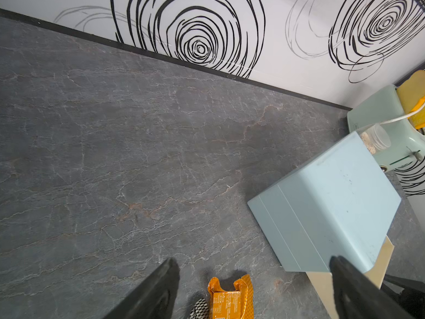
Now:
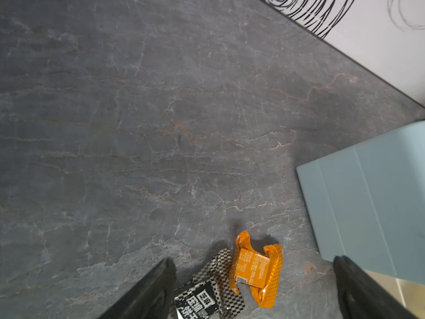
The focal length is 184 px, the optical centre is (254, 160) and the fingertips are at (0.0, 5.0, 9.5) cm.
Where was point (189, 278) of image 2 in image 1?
out of view
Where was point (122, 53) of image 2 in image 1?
[63, 160]
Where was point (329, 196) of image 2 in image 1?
[274, 222]
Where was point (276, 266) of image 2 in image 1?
[248, 294]
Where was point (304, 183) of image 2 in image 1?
[255, 214]
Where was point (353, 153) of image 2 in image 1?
[279, 189]
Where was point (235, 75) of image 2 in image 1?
[175, 141]
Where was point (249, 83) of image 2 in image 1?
[190, 143]
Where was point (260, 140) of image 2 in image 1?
[211, 190]
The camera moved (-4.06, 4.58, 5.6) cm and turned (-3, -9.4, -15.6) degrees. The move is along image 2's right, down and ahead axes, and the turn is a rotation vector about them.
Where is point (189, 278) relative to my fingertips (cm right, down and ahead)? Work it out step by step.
Match in image 1: out of view, so can't triangulate
Estimated depth ≈ 19.9 cm
Right of the camera ≈ -7.0 cm
Down from the camera ≈ 12.0 cm
From the fingertips = (right, down, depth) - fingertips = (-7.0, 12.0, 19.9) - (0.0, 5.0, 9.5) = (-7.0, 7.0, 10.4) cm
Between the fingers? no
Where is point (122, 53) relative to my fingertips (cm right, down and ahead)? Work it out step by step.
Match in image 1: (63, 160)
Lens distortion: small, but non-square pixels can throw off triangulation
Estimated depth ≈ 22.3 cm
Right of the camera ≈ -16.0 cm
Down from the camera ≈ -12.2 cm
From the fingertips = (right, down, depth) - fingertips = (-16.0, -12.2, 22.3) - (0.0, 5.0, 9.5) = (-16.0, -17.2, 12.8) cm
Between the fingers? no
